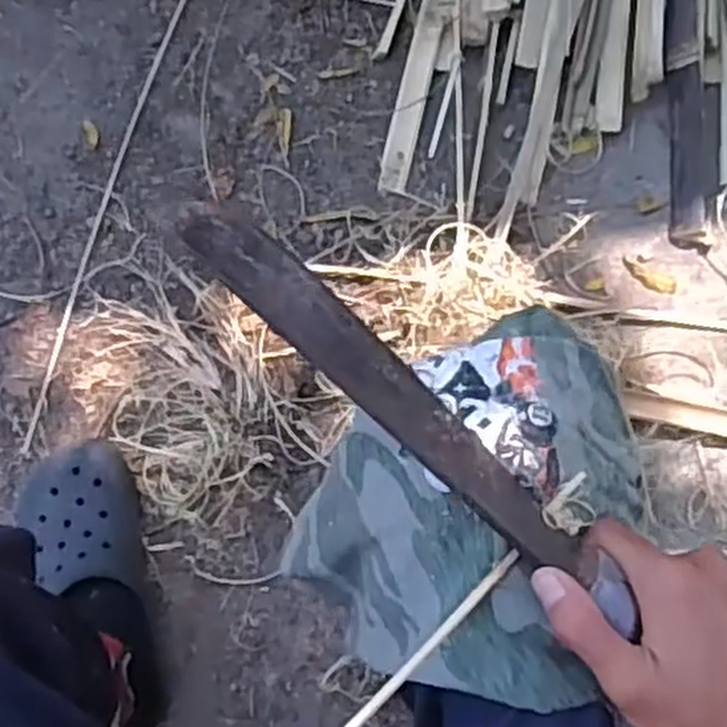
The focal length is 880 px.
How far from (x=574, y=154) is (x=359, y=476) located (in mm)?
672

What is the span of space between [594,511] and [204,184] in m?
0.708

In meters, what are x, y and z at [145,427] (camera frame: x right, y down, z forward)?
(-0.227, 0.067, 0.901)

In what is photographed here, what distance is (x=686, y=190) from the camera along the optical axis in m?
0.997

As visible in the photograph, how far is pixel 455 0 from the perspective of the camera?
106.3 centimetres

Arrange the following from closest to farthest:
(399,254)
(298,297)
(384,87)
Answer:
(298,297)
(399,254)
(384,87)

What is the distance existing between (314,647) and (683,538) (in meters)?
0.382

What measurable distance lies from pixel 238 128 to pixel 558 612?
0.793 metres

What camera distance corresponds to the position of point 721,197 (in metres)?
0.974

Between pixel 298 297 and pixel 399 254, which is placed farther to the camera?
pixel 399 254

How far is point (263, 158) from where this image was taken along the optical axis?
1.037m

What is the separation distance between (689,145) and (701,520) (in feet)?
1.382

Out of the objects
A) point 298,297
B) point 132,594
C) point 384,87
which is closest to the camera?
point 298,297

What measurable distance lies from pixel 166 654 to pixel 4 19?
2.626ft

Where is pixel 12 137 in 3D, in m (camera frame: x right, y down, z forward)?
(-0.418, -0.267, 1.041)

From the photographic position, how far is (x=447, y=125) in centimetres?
103.5

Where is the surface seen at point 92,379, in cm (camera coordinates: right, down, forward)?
(-29.1, 1.8, 93.2)

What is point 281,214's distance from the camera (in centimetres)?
101.1

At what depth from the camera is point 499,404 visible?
0.448 meters

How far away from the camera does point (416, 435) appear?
1.339ft

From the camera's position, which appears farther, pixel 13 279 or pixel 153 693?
pixel 13 279

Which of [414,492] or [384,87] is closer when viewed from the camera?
[414,492]

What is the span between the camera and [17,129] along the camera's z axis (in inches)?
41.10
